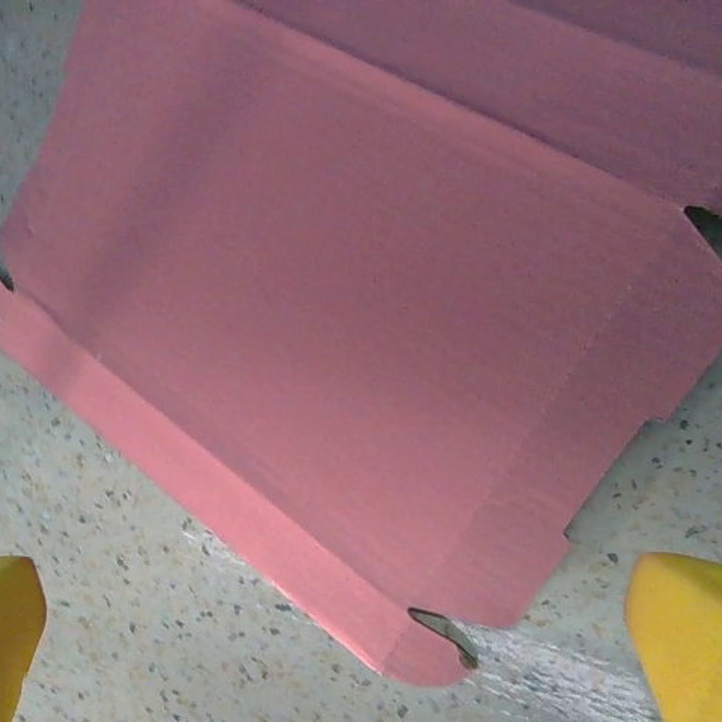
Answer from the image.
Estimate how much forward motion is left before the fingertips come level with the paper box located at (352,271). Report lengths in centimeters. 11.2
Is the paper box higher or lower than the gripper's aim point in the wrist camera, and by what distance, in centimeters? up 1.7
